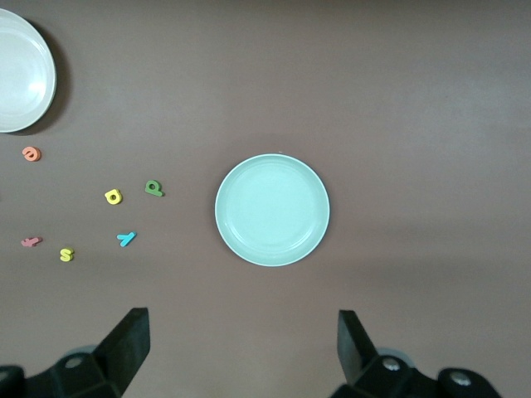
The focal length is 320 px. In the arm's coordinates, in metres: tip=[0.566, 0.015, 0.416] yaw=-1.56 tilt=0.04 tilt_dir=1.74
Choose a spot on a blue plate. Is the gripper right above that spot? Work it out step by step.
Blue plate: at (271, 199)
Spot straight below the gripper: (267, 205)
Gap right in the picture ≈ 0.007 m
Gap up in the picture ≈ 0.010 m
Picture right, in the arm's axes = (cos(yaw), sin(yaw)) = (cos(-1.56), sin(-1.56)) = (0.011, -1.000)
Picture up, in the arm's axes = (-sin(yaw), cos(yaw)) = (1.000, 0.011)
Move = gap right * picture right + gap up * picture up = 0.007 * (0.011, -1.000) + 0.010 * (1.000, 0.011) = (0.010, -0.007) m
Target = tip + move = (0.566, 0.015) + (0.010, -0.007) = (0.576, 0.008) m
Distance to move = sqrt(0.010^2 + (-0.007)^2) = 0.012 m
Lined up (within 0.02 m)? 0.012 < 0.02, so yes
